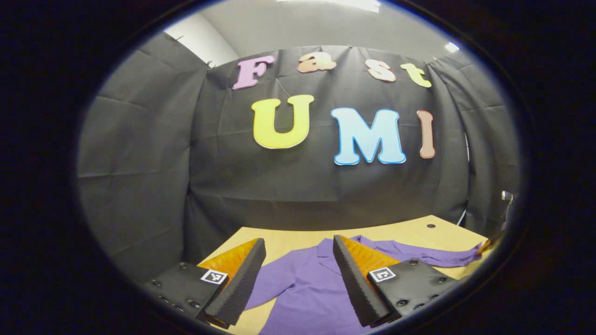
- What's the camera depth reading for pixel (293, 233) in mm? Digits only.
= 737
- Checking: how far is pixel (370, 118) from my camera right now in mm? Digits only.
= 728
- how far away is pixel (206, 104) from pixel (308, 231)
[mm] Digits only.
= 1244
